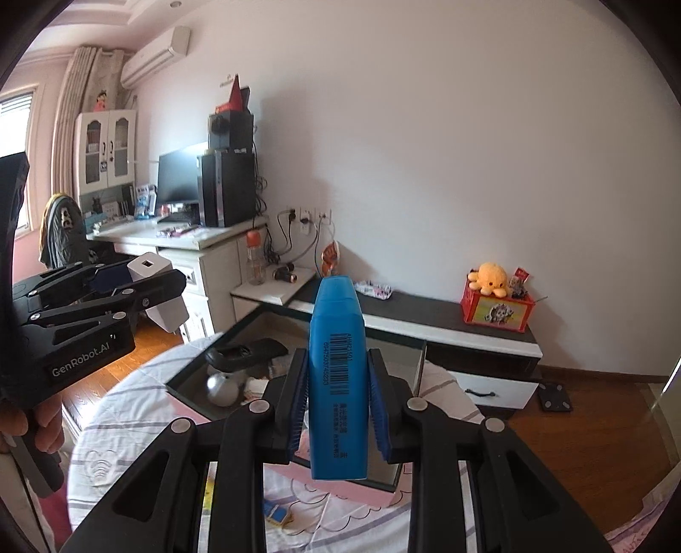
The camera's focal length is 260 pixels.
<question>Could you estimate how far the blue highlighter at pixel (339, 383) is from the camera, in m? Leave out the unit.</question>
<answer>0.098</answer>
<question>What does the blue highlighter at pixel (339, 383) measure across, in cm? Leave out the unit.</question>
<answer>2.3</answer>
